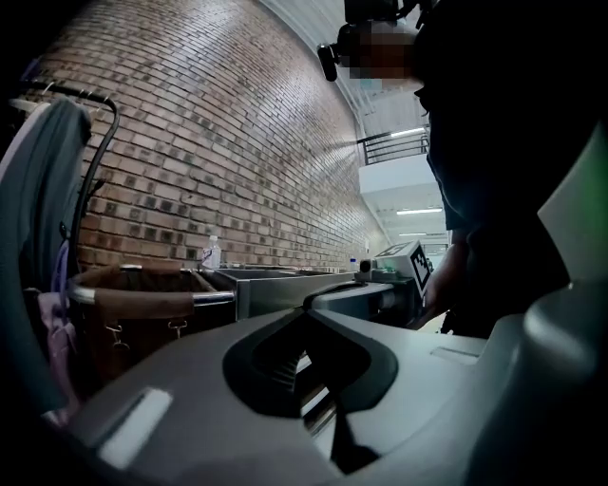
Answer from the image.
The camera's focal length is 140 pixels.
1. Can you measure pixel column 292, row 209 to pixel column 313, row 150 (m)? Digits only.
0.79
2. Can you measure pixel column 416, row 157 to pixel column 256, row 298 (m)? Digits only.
3.22
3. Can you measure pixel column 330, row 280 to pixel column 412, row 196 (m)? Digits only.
3.12
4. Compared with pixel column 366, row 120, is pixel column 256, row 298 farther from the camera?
no
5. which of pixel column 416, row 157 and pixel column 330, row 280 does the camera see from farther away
pixel column 416, row 157
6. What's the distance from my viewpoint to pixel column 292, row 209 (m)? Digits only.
1.07
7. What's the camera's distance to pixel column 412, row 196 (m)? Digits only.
2.46
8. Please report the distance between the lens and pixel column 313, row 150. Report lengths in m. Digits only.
1.35
